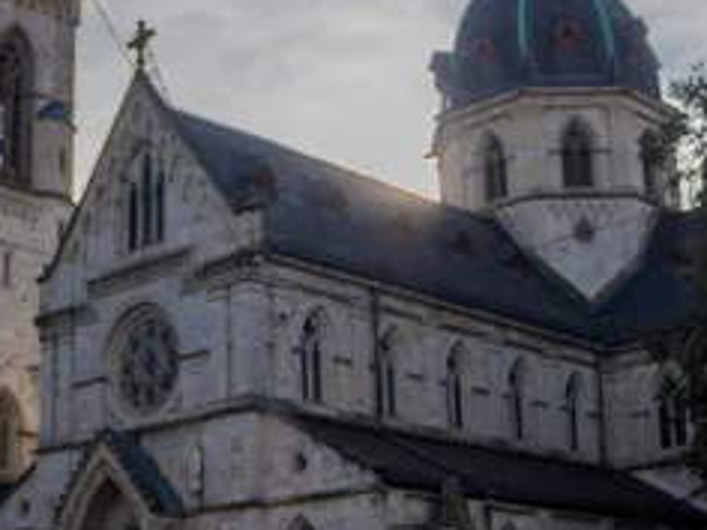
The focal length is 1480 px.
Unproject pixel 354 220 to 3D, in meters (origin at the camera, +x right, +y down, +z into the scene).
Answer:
(0.03, -1.27, 42.01)

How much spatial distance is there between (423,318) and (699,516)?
9748mm

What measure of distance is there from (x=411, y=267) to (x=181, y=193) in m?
7.33

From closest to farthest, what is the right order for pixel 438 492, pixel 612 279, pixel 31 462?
pixel 438 492
pixel 31 462
pixel 612 279

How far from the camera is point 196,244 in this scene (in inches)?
1483

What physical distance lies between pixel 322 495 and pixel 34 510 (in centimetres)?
1039

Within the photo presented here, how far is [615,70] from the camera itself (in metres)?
52.7

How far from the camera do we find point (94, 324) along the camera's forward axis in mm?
39836

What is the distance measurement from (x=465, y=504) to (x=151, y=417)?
8.90 metres

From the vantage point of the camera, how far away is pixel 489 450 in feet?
137

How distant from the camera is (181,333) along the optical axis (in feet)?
122

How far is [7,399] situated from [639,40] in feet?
85.6

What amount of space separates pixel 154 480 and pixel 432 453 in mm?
7221

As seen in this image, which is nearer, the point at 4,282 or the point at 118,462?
the point at 118,462

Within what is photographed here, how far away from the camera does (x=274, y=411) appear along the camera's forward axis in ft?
115

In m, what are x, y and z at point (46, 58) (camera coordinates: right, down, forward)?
(-10.46, -7.04, 49.93)

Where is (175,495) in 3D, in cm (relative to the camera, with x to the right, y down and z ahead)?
(-435, 563, 3577)

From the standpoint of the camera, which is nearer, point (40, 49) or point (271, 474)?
point (271, 474)

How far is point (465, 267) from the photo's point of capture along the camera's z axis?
4527cm

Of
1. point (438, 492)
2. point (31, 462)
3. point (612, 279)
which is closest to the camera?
point (438, 492)

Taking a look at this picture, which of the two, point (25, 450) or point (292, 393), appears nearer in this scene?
point (292, 393)

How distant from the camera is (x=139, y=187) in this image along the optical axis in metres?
39.9

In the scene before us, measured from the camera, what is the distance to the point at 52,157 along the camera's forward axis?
48989mm
